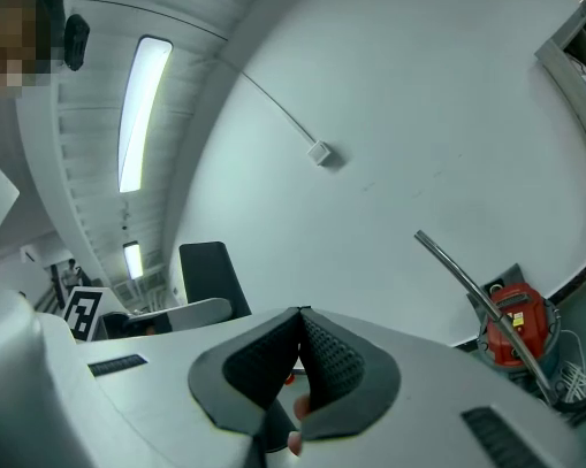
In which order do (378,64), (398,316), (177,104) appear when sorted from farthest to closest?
1. (177,104)
2. (398,316)
3. (378,64)

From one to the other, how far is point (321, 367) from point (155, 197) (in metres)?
2.507

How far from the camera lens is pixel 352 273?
872 millimetres

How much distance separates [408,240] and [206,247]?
769mm

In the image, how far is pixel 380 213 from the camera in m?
0.715

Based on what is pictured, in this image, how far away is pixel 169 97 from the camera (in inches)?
39.23

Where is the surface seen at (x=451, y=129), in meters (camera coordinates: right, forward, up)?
(0.619, 0.451, 0.395)

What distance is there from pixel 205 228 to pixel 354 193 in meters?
1.390

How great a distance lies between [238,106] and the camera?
0.974 m

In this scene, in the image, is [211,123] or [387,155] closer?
[387,155]

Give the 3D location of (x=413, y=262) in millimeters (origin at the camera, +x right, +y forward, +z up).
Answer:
(544, 688, -140)

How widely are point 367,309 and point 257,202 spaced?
36.21 inches

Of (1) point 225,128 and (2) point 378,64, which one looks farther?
(1) point 225,128

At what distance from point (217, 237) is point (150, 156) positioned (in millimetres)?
1077

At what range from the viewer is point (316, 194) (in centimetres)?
86.3

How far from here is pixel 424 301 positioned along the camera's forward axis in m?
0.701

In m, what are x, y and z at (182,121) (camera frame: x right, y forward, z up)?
(-1.049, 1.276, 1.024)

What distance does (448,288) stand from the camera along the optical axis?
622 mm

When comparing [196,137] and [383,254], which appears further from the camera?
[196,137]

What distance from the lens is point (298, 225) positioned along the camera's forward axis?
3.196 feet

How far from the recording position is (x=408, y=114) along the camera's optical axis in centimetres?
52.5

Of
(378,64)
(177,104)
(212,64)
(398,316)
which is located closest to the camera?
(378,64)

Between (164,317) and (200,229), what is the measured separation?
1.690m
